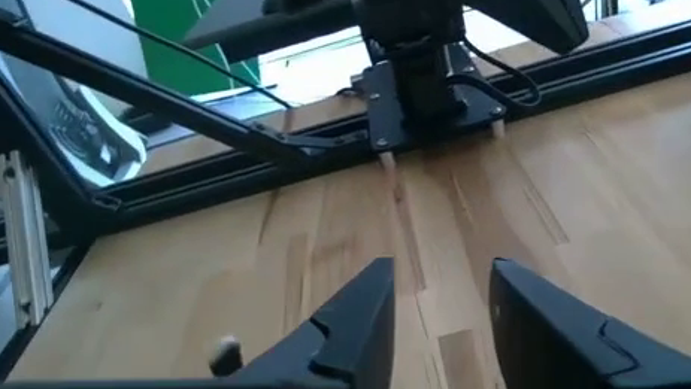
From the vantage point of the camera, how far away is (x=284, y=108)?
648 millimetres

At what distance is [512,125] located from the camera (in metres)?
0.440

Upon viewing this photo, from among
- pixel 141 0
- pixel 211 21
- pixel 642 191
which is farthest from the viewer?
pixel 141 0

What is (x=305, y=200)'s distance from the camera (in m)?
0.446

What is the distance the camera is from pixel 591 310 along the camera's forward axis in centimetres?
7.4

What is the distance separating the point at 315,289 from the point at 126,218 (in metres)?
0.248

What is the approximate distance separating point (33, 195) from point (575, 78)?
0.508m

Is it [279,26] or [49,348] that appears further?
[279,26]

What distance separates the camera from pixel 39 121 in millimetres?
455

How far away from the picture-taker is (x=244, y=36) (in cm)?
81.5

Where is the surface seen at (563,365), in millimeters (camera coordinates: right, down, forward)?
(31, 25, 65)

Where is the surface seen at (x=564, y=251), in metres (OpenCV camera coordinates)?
(0.143, 0.037, 0.300)

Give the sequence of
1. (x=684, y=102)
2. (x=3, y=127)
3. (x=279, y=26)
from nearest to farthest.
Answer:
(x=684, y=102) < (x=3, y=127) < (x=279, y=26)

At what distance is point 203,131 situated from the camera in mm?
448

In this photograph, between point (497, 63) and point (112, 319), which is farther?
point (497, 63)

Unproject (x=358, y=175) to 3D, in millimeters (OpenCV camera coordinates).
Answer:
(14, -18, 453)

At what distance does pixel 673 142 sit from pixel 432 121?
0.201 metres

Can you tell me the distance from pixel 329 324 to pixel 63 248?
50.0 centimetres

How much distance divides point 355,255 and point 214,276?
119mm

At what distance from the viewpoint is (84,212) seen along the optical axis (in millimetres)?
492

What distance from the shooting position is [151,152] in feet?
2.105

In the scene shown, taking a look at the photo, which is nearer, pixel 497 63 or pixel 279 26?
pixel 497 63

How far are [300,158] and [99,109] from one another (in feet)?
3.967
